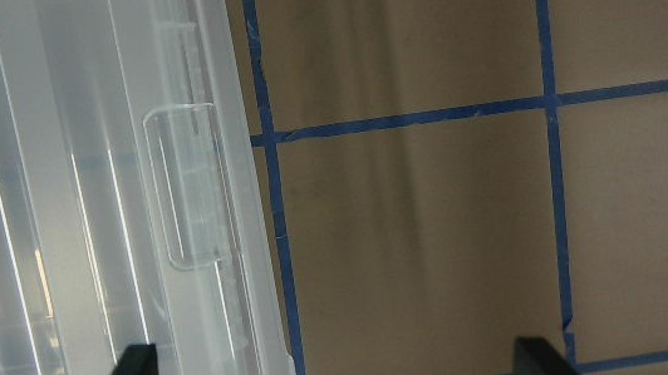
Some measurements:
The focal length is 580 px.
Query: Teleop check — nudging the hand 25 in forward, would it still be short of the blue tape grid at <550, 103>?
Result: nope
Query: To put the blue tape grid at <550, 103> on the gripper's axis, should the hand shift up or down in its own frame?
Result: up
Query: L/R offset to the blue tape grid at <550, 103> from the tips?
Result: right: 8.1 in
